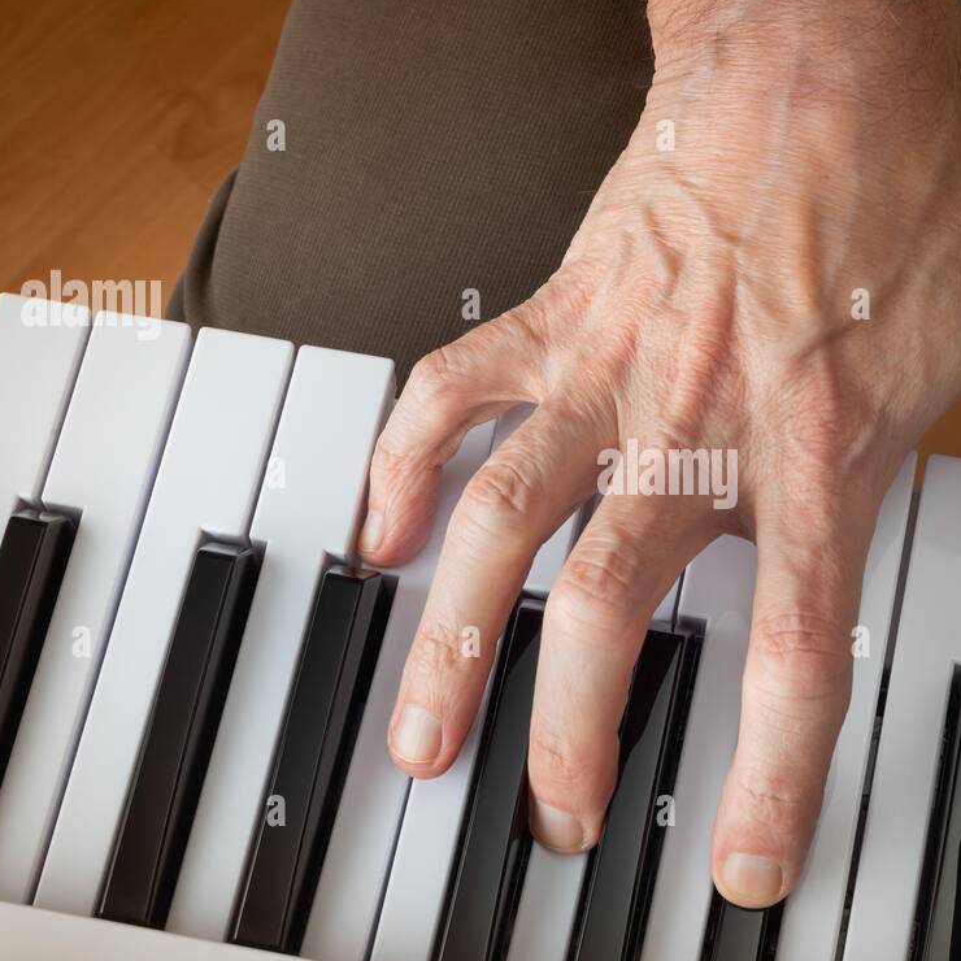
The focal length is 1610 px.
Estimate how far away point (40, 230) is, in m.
0.760
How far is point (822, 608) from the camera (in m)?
0.358
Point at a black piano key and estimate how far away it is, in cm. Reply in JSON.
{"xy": [313, 756], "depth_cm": 36.1}
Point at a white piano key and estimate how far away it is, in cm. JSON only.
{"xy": [279, 609], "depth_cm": 37.1}
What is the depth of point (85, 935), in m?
0.349
